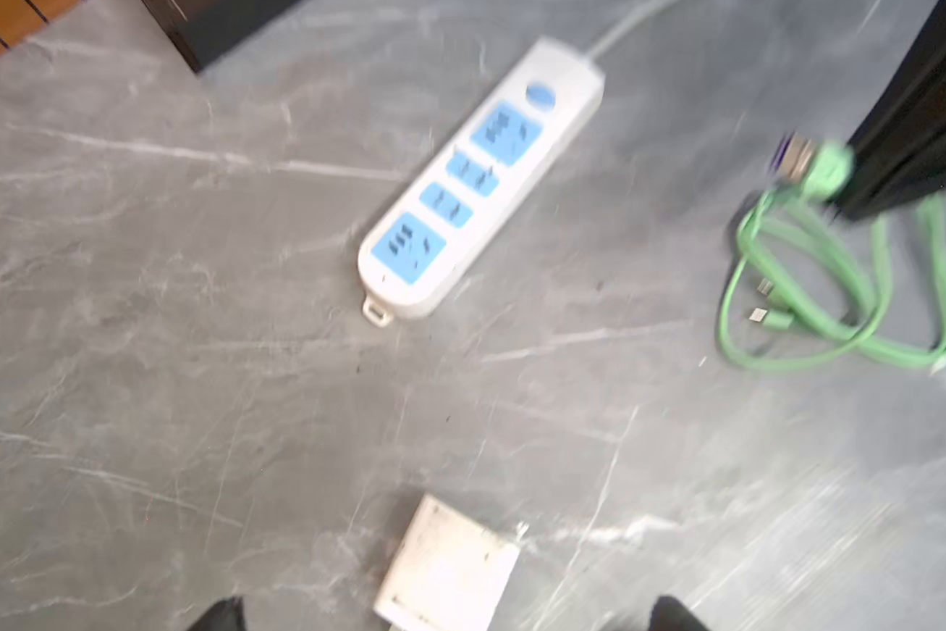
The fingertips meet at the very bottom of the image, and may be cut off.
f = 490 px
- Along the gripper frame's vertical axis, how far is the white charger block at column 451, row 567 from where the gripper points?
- down 4.1 inches
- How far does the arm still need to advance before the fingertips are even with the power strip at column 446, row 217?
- 8.8 inches
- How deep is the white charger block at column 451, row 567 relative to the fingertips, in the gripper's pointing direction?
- 4.0 inches
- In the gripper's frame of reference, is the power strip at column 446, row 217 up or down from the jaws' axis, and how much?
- up 1.0 inches
